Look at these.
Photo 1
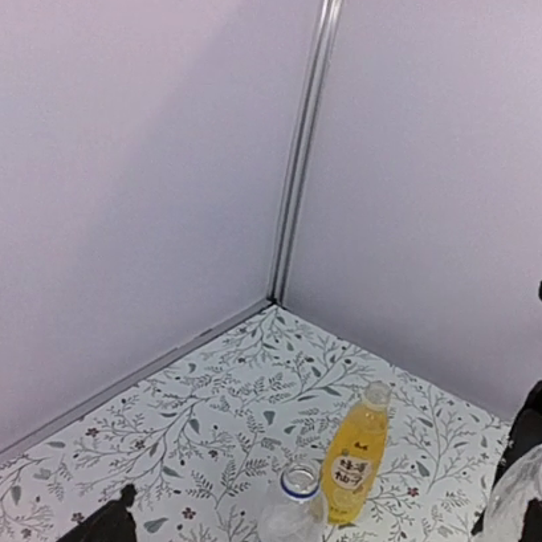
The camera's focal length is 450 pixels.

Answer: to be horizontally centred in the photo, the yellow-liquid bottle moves left.
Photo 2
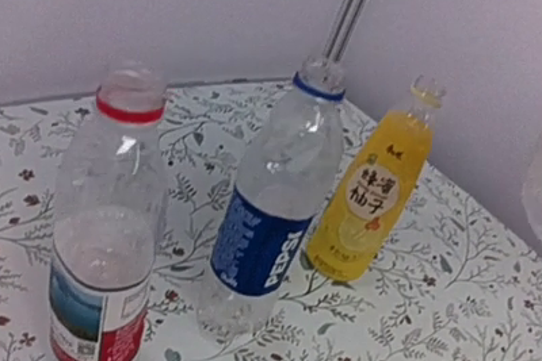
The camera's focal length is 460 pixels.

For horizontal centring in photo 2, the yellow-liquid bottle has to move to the left.
